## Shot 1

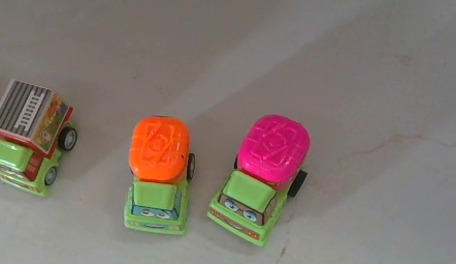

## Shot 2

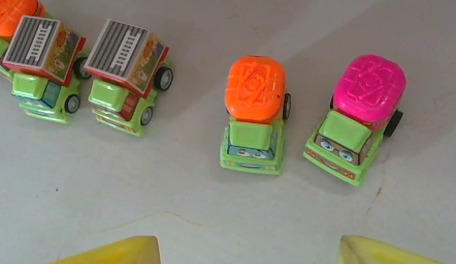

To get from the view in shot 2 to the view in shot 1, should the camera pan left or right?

Right.

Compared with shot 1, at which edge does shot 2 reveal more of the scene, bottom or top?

Bottom.

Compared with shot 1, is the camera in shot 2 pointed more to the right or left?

Left.

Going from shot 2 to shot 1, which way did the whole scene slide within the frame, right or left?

Left.

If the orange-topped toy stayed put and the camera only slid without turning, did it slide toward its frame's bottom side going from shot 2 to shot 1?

No.

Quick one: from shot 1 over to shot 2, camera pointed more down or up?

Down.

